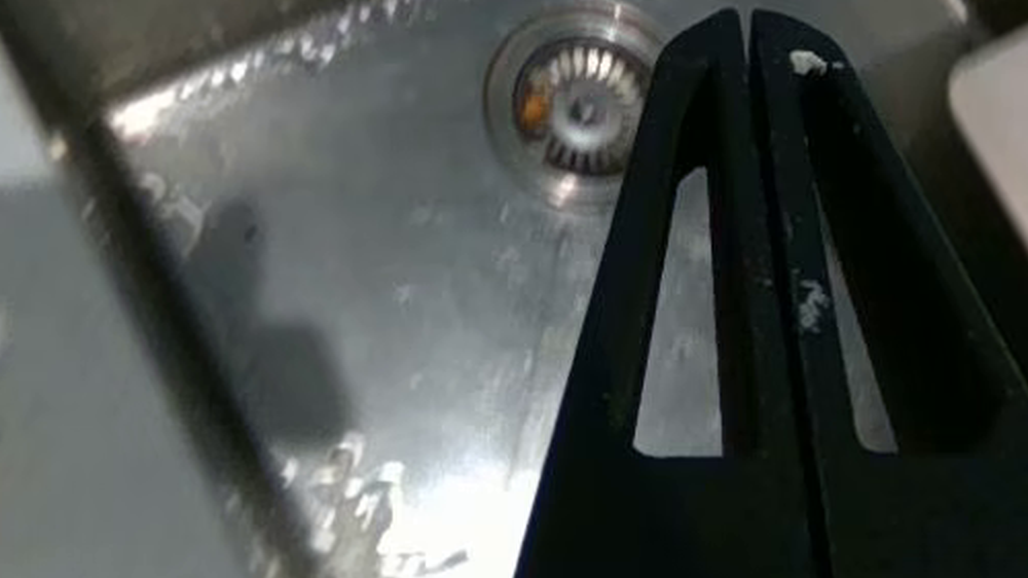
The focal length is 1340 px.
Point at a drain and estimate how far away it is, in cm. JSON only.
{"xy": [570, 62], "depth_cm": 73.0}
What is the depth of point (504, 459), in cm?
65.8
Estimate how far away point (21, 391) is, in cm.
41.1
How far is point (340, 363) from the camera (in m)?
0.65
